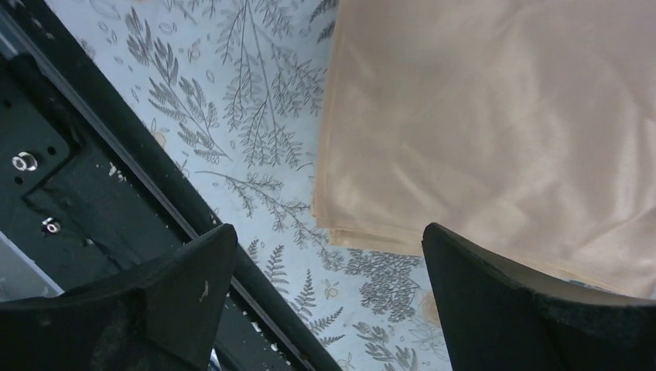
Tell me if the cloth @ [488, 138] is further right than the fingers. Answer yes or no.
Yes.
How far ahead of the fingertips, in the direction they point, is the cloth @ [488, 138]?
That'd be 0.086 metres.
